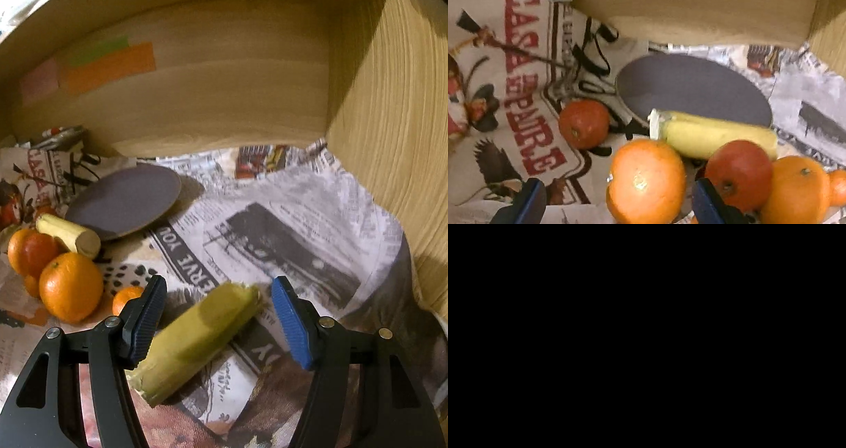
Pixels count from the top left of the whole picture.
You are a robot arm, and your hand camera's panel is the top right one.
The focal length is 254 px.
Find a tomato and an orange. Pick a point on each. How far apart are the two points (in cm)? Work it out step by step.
Tomato: pixel (741, 174), depth ~ 13.9 cm
Orange: pixel (646, 196), depth ~ 13.9 cm
Difference across the image ~ 5.9 cm
Depth difference = 13.9 - 13.9 = 0.0 cm
Total distance = sqrt(difference across the image**2 + depth difference**2) = sqrt(5.9**2 + 0.0**2) = 5.9 cm
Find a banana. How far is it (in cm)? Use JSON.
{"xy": [714, 133], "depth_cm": 17.8}
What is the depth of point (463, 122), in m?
0.230
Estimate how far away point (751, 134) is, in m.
0.179
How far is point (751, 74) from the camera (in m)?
0.398
